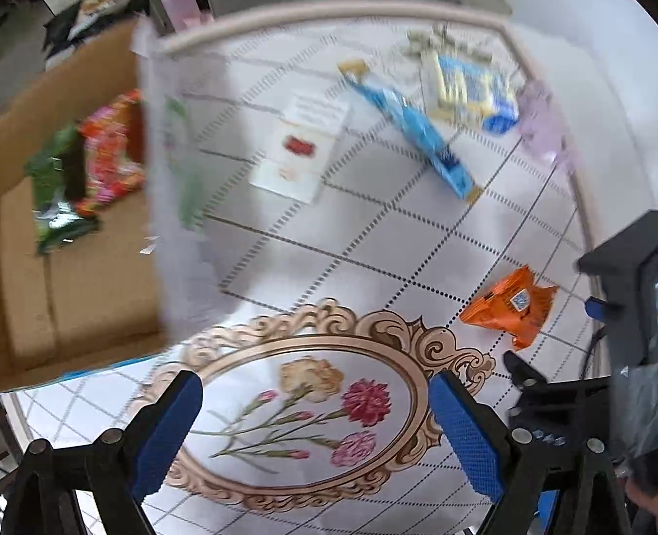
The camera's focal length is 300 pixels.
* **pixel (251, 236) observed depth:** 25 cm
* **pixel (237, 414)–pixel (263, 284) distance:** 12 cm
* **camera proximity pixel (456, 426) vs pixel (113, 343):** pixel (456, 426)
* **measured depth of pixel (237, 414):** 24 cm
